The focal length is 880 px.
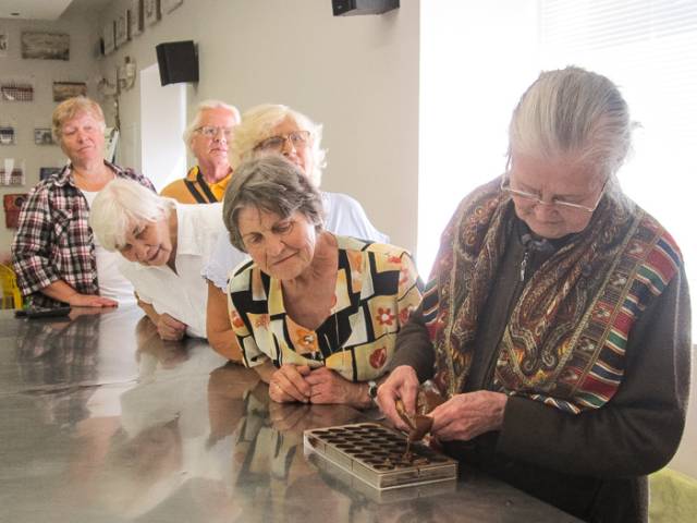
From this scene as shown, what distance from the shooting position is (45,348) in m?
2.90

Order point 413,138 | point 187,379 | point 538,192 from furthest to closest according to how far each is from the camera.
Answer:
point 413,138 → point 187,379 → point 538,192

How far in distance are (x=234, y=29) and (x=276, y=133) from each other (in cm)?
330

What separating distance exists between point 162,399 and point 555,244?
41.8 inches

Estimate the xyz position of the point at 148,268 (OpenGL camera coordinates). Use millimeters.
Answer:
(-684, -24, -3025)

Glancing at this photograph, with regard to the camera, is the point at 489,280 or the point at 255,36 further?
the point at 255,36

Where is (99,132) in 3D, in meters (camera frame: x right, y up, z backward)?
(-1.23, 0.64, -4.38)

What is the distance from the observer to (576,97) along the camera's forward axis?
54.9 inches

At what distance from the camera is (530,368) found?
4.99 feet

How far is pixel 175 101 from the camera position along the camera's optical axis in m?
8.35

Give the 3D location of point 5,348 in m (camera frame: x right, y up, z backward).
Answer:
(-1.13, -0.29, -2.92)

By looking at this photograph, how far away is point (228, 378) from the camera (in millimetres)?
2350

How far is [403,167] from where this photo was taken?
12.6 feet

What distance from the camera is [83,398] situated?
2.18 m

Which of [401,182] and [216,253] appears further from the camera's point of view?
[401,182]

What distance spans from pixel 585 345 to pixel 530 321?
0.12 metres

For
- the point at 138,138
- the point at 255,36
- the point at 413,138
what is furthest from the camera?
the point at 138,138

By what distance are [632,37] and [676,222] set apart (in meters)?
0.69

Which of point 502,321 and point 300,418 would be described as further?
point 300,418

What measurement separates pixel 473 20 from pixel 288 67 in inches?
60.2

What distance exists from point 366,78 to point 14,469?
2.86m

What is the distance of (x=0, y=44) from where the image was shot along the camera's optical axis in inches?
365

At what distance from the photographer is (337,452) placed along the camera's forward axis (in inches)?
62.0
